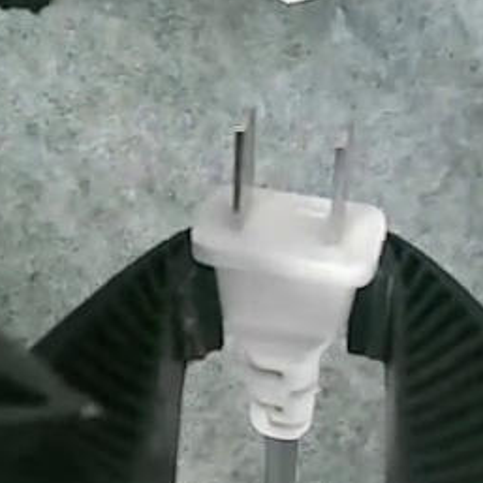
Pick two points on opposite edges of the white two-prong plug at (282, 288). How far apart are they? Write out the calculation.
True size ≈ 2.5 cm
Opposite edges: (192, 250), (349, 317)
Size in the image = √((349 - 192)² + (317 - 250)²) = 171 px
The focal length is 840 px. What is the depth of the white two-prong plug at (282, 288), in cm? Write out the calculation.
Depth = focal length × true size / size in the image = 840 × 2.5 / 171 = 12.3 cm
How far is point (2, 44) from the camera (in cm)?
21.9
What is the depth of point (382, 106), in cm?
23.4
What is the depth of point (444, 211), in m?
0.248
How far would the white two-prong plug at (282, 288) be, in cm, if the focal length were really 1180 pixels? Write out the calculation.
Depth = focal length × true size / size in the image = 1180 × 2.5 / 171 = 17.3 cm
